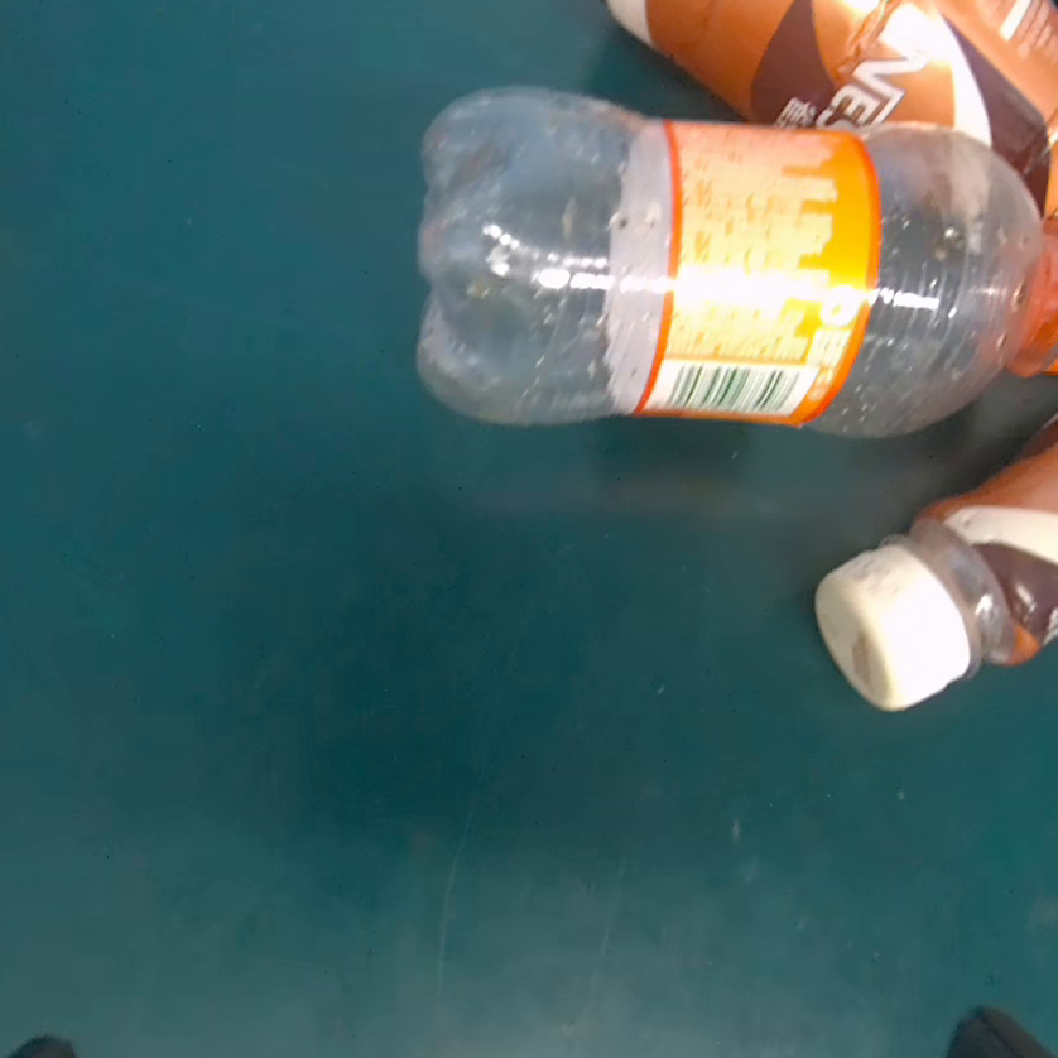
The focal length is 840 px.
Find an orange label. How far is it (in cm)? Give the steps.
Position in the image: (774, 195)
Edge pixels: (670, 265), (874, 286)
Size in pixels = sqrt((874 - 670)^2 + (286 - 265)^2) = 205 px
Actual size ≈ 4.0 cm
Depth = focal length * actual size / size in pixels = 840 * 4.0 / 205 = 16.4 cm
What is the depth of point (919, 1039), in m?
0.190
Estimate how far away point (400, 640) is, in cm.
19.9
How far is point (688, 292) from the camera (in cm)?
16.1
